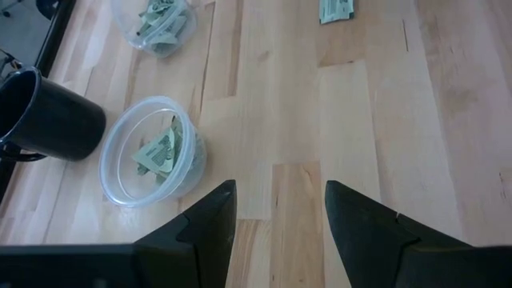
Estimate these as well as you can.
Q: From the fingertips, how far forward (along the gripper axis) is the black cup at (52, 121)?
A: Roughly 189 mm ahead of the tips.
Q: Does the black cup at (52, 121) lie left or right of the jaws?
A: I'm going with left.
